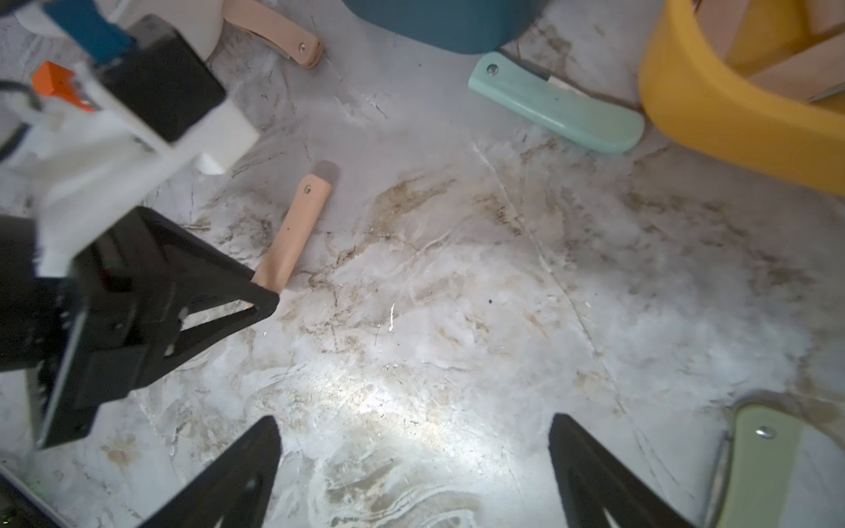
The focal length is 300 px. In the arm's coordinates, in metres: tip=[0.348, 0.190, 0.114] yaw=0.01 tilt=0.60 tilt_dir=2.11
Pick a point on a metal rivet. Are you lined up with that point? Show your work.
Metal rivet: pixel (764, 431)
Spot straight below the gripper: (468, 355)
Gap right in the picture ≈ 0.139 m
Gap up in the picture ≈ -0.020 m
Picture right, in the arm's axes = (cos(yaw), sin(yaw)) = (cos(0.01), sin(0.01)) = (1.000, 0.010)
Picture up, in the arm's axes = (-sin(yaw), cos(yaw)) = (-0.010, 1.000)
Move = gap right × picture right + gap up × picture up = 0.139 × (1.000, 0.010) + (-0.020) × (-0.010, 1.000) = (0.139, -0.019) m
Target = tip + move = (0.348, 0.190) + (0.139, -0.019) = (0.487, 0.171) m
Length of the move = √(0.139² + (-0.019)²) = 0.140 m
Lined up (within 0.02 m)? 0.140 ≥ 0.02, so no
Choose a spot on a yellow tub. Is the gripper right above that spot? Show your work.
Yellow tub: pixel (761, 134)
Spot straight below the gripper: (468, 355)
Gap right in the picture ≈ 0.115 m
Gap up in the picture ≈ 0.094 m
Picture right, in the arm's axes = (cos(yaw), sin(yaw)) = (cos(0.01), sin(0.01)) = (1.000, 0.010)
Picture up, in the arm's axes = (-sin(yaw), cos(yaw)) = (-0.010, 1.000)
Move = gap right × picture right + gap up × picture up = 0.115 × (1.000, 0.010) + 0.094 × (-0.010, 1.000) = (0.114, 0.095) m
Target = tip + move = (0.348, 0.190) + (0.114, 0.095) = (0.462, 0.285) m
Length of the move = √(0.114² + 0.095²) = 0.148 m
Lined up (within 0.02 m)? 0.148 ≥ 0.02, so no
